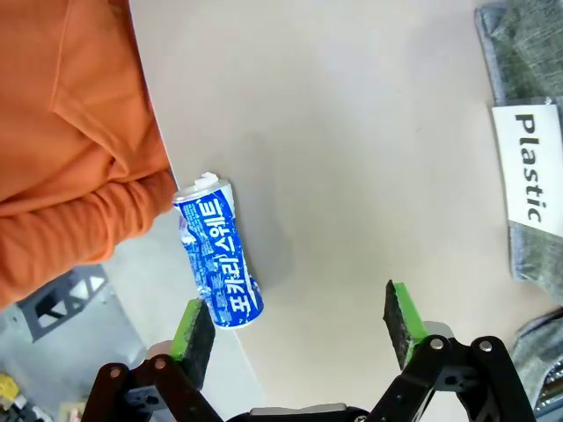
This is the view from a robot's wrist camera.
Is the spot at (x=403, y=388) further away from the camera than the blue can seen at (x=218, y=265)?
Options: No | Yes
No

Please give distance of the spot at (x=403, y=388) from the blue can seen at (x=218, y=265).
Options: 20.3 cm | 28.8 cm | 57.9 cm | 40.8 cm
20.3 cm

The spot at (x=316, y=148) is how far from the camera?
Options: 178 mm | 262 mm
262 mm

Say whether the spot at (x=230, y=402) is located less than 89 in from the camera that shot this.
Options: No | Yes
Yes

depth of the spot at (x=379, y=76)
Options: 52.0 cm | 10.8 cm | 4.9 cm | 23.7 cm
23.7 cm

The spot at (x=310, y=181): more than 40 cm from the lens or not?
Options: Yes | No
No

